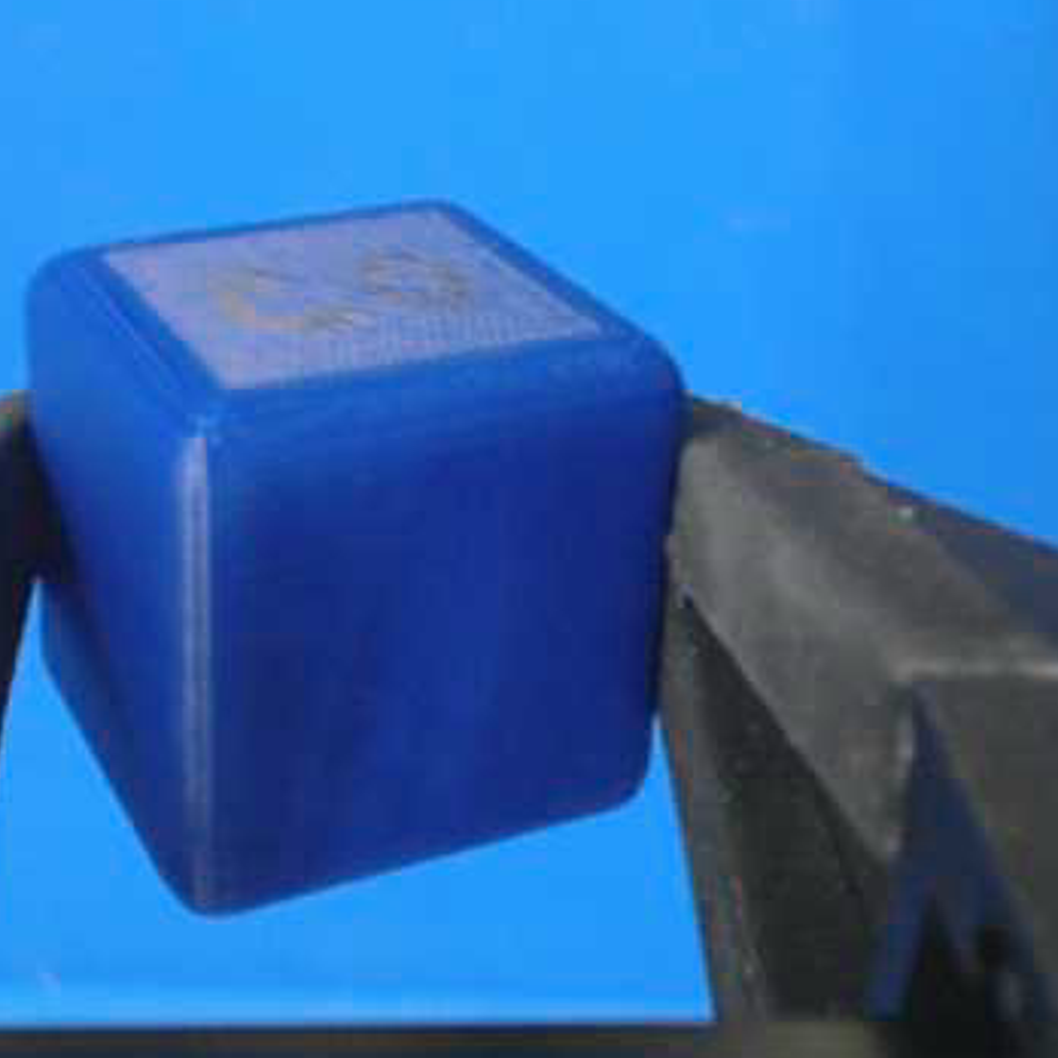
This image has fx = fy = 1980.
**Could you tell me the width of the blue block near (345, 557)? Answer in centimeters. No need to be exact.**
5 cm

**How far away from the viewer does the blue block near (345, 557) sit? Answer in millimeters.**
133 mm

